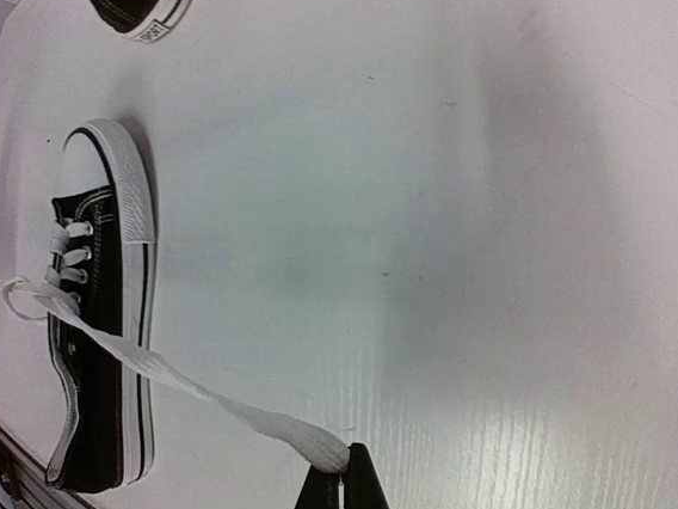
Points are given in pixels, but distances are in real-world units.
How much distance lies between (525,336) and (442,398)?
0.04 metres

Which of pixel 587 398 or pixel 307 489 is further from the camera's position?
pixel 587 398

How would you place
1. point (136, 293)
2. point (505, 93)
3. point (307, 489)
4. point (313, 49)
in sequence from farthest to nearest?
point (136, 293)
point (313, 49)
point (505, 93)
point (307, 489)

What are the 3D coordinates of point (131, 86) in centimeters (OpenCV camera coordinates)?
(-15.6, -12.6, 26.6)

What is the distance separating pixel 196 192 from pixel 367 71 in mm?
117

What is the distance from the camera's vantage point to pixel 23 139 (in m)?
0.37

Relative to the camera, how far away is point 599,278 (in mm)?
133

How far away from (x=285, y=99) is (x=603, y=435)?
0.21m

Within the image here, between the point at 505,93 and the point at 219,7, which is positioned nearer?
the point at 505,93

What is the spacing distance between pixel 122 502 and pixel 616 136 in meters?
0.40

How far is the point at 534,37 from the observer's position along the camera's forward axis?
145 millimetres

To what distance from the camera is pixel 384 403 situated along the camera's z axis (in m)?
0.17

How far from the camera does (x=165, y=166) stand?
24.0 centimetres

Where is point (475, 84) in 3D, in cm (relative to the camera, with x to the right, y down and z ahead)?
(5.7, -7.1, 15.7)

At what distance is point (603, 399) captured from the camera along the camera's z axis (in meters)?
0.13

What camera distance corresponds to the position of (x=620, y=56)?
0.419 ft

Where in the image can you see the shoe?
[96, 310]

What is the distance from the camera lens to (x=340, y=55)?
0.19m
